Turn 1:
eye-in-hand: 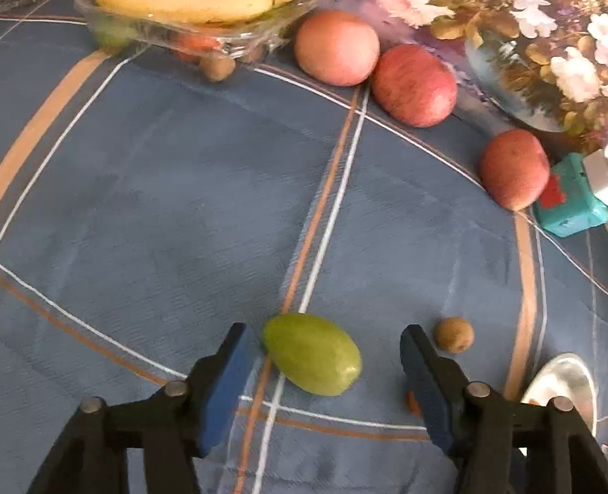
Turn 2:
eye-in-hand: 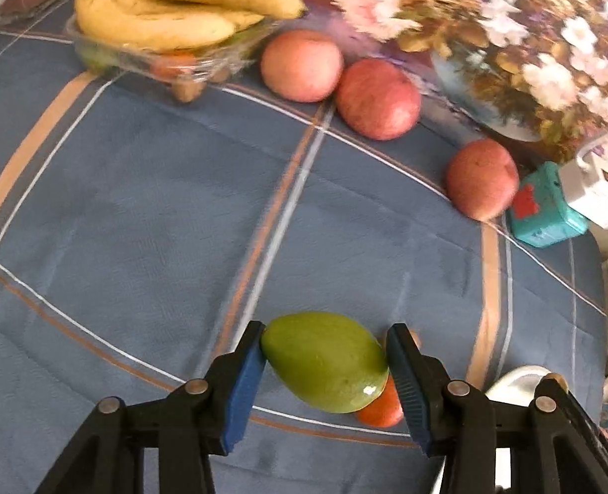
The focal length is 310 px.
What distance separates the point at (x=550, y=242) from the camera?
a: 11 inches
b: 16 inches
a
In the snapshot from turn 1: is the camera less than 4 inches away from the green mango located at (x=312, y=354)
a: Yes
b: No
b
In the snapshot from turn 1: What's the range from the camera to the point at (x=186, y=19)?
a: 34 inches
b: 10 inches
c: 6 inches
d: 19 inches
c
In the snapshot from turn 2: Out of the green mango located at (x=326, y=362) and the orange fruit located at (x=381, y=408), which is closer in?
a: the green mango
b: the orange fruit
a
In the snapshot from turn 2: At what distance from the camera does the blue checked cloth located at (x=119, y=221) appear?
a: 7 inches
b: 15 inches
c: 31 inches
a
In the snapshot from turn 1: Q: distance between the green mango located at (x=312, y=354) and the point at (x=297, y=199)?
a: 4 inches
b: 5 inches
a
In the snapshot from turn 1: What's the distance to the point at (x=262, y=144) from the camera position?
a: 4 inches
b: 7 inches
b
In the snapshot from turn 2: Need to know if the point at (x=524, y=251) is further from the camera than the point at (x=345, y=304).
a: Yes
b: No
a
